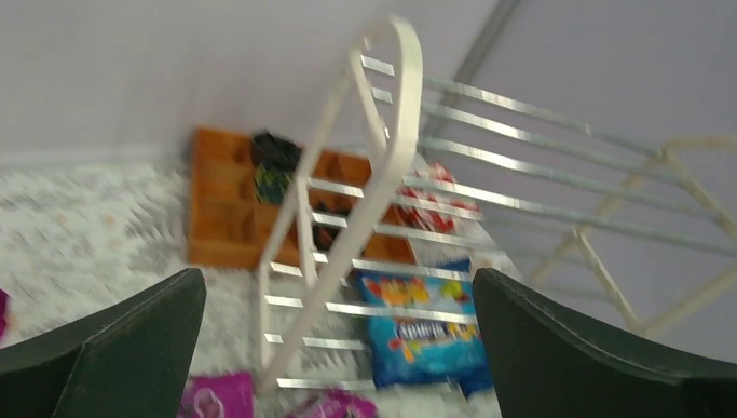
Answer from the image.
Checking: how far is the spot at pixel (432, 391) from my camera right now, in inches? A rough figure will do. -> 25
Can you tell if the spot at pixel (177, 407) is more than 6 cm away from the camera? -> Yes
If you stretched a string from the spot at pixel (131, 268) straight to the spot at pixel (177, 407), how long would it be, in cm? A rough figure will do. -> 53
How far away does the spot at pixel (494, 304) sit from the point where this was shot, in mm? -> 130
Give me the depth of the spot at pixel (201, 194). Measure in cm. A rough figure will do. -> 66
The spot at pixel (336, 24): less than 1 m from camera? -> Yes
